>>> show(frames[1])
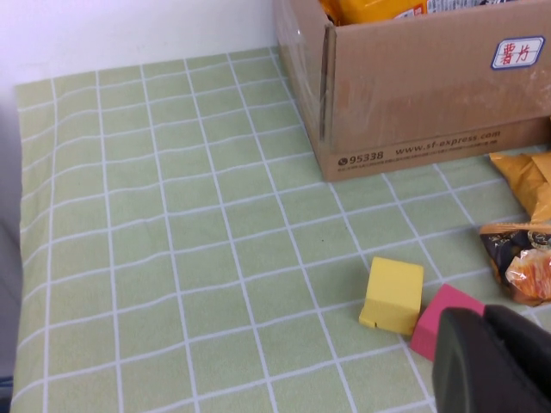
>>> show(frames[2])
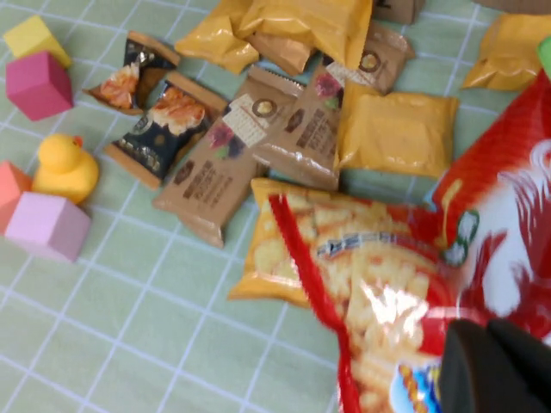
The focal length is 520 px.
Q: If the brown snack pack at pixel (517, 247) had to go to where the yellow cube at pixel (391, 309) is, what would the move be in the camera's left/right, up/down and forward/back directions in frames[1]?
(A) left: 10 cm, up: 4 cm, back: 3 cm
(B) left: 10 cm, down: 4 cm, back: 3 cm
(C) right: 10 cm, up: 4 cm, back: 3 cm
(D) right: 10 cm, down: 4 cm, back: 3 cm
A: B
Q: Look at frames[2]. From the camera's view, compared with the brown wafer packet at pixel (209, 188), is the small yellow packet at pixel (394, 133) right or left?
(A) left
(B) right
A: B
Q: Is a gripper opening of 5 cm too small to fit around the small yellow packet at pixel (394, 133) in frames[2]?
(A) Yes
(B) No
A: A
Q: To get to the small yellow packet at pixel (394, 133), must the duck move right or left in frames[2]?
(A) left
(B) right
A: B
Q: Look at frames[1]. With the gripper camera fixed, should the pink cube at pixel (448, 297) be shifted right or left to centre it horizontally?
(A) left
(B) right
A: A
